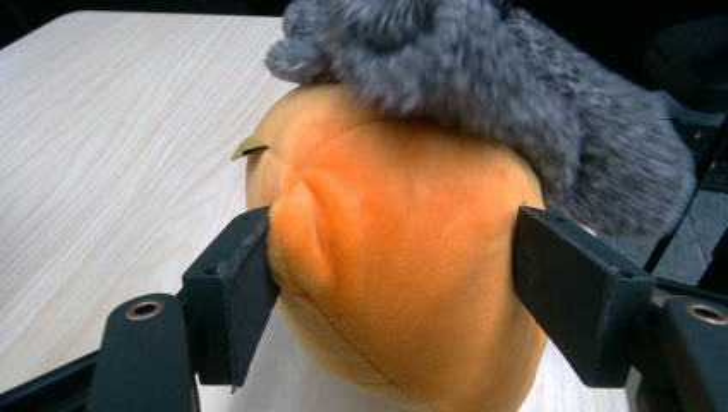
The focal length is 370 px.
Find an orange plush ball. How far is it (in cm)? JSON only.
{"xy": [392, 193], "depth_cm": 8.8}
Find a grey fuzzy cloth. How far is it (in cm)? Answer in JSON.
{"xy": [459, 64], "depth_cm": 8.3}
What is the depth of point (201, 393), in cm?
16.7
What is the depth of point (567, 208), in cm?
12.6
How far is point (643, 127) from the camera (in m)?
0.12
